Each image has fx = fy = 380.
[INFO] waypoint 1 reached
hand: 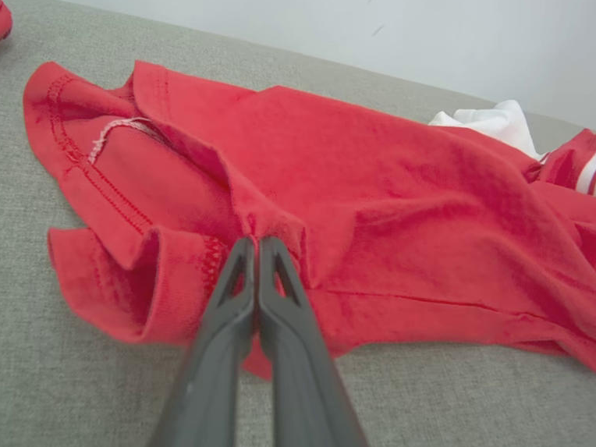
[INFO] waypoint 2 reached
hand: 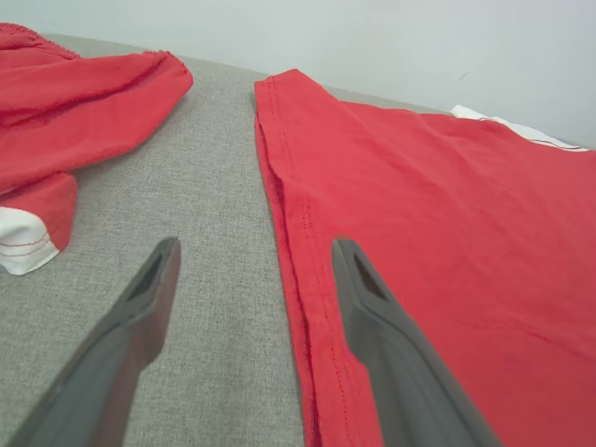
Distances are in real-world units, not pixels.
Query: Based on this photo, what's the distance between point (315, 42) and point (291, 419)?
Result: around 52 centimetres
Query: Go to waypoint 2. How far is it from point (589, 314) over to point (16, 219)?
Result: around 32 centimetres
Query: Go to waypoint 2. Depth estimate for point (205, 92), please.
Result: around 32 centimetres
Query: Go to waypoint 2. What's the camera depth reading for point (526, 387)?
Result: around 20 centimetres
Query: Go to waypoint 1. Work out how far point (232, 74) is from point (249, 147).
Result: around 12 centimetres
